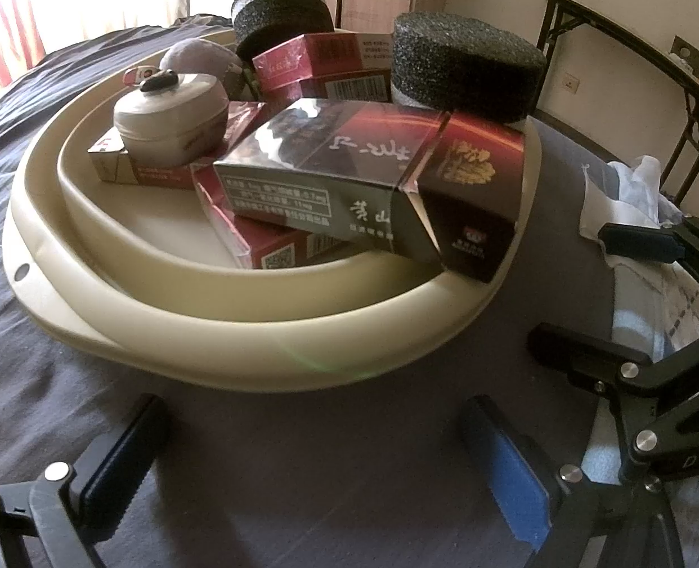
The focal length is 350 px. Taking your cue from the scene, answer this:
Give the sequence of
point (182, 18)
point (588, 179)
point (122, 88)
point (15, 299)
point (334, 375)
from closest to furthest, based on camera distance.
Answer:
point (334, 375)
point (15, 299)
point (122, 88)
point (588, 179)
point (182, 18)

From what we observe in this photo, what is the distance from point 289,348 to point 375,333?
0.018 meters

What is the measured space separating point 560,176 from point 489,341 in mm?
148

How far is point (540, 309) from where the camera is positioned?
0.448ft

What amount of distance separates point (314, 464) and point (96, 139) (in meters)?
0.182

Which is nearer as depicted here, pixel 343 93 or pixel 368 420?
pixel 368 420

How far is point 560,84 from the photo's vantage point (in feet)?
4.348

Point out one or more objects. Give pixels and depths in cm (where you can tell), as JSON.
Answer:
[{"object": "small lidded jar", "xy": [171, 116], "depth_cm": 10.0}, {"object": "cream basin", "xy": [261, 347], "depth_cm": 6.7}, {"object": "dark carton", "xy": [363, 178]}]

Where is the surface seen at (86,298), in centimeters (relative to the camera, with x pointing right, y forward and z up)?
(-6.3, 6.6, -0.3)

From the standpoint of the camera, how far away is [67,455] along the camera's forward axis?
0.242 feet

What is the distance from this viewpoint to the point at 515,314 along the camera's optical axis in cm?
13.4

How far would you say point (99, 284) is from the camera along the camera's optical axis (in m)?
0.068

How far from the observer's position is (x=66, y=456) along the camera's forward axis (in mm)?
73

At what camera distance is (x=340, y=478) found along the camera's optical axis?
0.310ft

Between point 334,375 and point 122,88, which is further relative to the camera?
point 122,88

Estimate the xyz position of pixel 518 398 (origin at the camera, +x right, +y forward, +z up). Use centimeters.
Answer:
(6.5, 11.4, -4.2)

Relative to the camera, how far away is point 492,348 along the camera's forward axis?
0.125 metres

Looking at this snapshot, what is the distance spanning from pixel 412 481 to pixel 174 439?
0.078 m
